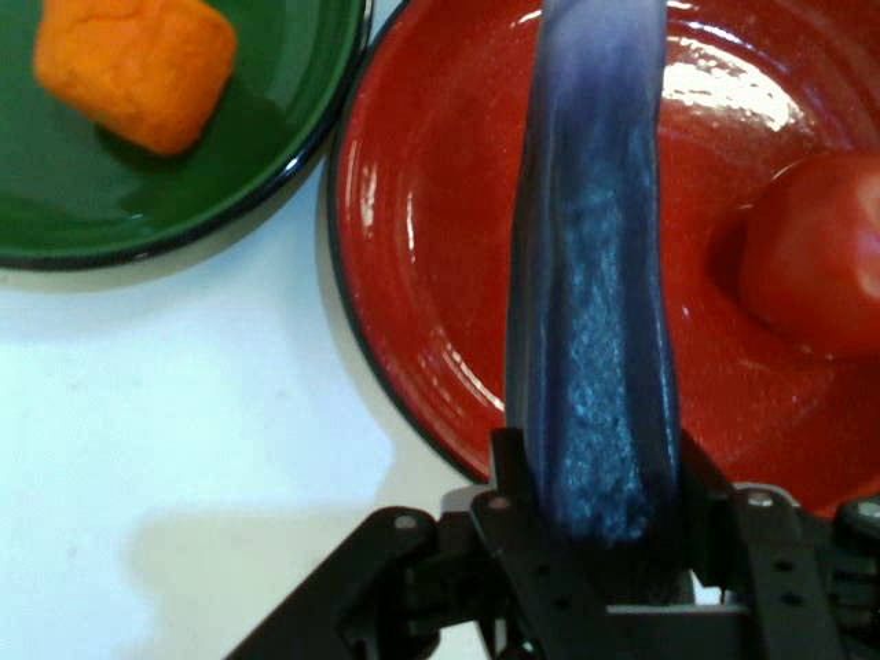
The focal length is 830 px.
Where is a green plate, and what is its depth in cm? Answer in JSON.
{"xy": [90, 200], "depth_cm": 31.5}
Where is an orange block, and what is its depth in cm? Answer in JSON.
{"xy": [142, 65], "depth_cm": 27.3}
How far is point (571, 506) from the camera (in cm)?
15.0
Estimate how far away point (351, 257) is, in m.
0.287
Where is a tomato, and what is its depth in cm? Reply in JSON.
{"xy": [811, 260], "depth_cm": 28.1}
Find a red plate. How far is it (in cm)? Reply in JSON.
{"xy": [772, 79], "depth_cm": 33.8}
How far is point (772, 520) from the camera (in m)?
0.124
